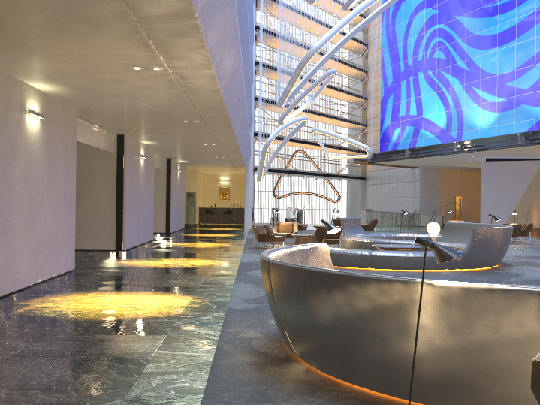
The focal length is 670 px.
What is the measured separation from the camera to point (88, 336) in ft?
24.1

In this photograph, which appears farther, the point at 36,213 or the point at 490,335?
the point at 36,213

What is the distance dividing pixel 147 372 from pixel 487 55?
3260 centimetres

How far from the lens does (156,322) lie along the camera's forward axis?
8.27m

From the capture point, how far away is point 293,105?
34181mm

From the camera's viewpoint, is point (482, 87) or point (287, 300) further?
point (482, 87)

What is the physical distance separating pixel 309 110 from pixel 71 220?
139ft

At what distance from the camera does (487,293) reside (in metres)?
4.38

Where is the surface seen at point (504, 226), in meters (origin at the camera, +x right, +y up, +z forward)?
(6.05, -0.62, 17.21)

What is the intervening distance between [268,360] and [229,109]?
29.4ft

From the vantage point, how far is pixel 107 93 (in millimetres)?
12154

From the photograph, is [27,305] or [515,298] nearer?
[515,298]

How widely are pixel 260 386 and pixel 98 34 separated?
183 inches

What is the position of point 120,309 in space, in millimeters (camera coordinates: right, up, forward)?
(-2076, -1481, 9241)

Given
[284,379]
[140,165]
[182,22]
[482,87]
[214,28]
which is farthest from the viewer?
[482,87]

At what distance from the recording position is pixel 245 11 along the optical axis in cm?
1774

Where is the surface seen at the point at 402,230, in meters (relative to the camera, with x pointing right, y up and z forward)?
(7.43, -1.56, 37.46)

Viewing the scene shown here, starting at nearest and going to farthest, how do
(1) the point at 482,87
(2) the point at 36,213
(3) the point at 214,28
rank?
(3) the point at 214,28
(2) the point at 36,213
(1) the point at 482,87

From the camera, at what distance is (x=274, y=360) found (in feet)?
20.9

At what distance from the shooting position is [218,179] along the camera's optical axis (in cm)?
4733

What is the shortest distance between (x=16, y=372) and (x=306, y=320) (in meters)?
2.59

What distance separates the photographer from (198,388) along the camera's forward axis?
17.7ft

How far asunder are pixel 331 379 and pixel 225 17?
5048 millimetres
